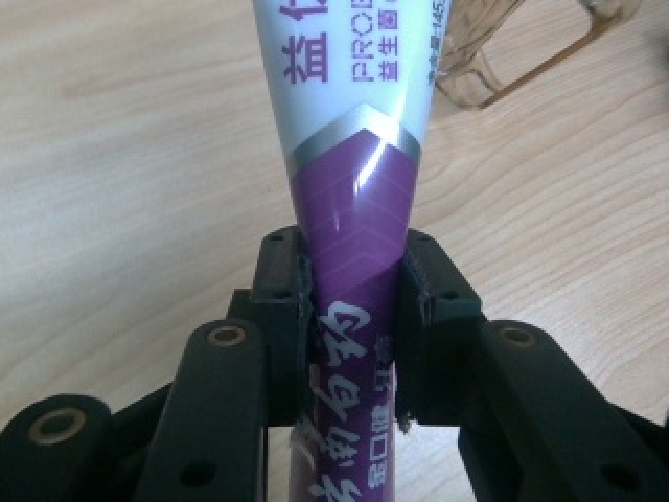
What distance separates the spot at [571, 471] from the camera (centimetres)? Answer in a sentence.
Seen from the camera, the spot at [571, 471] lies at a depth of 5.0 centimetres.
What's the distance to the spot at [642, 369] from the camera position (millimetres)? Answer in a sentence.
The spot at [642, 369] appears at a camera distance of 224 millimetres.
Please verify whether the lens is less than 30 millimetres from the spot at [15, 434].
No
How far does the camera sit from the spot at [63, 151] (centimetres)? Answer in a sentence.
The spot at [63, 151] has a depth from the camera of 18.5 centimetres.
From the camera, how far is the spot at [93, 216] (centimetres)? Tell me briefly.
The spot at [93, 216] sits 18.2 centimetres from the camera.
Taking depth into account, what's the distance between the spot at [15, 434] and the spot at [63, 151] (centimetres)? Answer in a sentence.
The direct distance between the spot at [15, 434] and the spot at [63, 151] works out to 16.5 centimetres.
